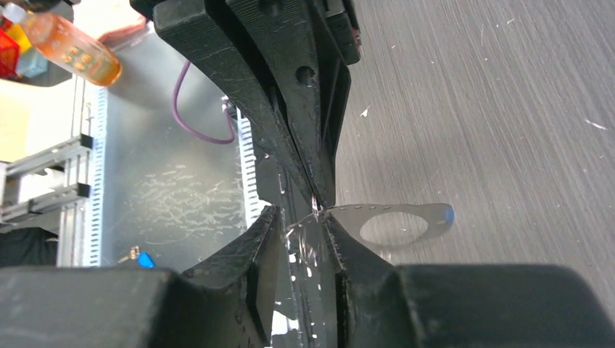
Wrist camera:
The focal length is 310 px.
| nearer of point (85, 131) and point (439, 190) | point (439, 190) |
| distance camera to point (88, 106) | 75 centimetres |
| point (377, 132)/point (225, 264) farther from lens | point (377, 132) |
